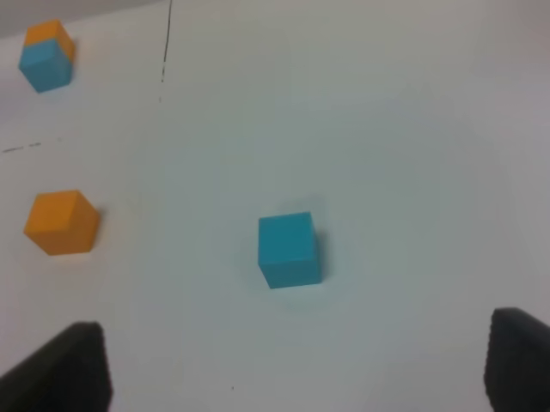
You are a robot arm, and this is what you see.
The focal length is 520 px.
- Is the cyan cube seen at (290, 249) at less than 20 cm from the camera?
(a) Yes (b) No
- (b)
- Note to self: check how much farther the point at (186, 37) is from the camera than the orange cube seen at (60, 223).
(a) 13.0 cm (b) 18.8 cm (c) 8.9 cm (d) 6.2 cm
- (b)
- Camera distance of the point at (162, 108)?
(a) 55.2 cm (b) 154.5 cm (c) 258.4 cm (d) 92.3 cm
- (a)
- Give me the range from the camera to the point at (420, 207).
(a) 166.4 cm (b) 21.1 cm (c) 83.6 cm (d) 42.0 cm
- (d)
